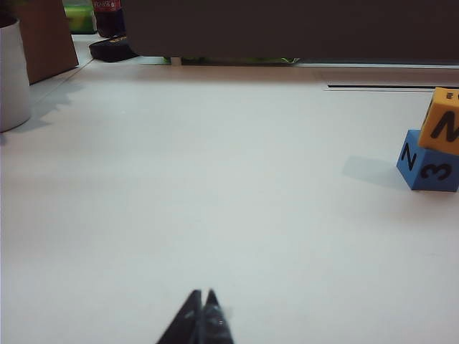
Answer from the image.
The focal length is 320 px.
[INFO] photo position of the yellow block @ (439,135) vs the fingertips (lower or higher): higher
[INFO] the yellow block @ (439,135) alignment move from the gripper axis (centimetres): 21.2 to the right, 4.8 down
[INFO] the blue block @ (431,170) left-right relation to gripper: right
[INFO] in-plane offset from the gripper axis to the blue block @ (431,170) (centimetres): 21.6 to the right, 8.8 down
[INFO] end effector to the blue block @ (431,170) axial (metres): 0.245
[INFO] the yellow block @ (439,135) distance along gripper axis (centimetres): 24.5
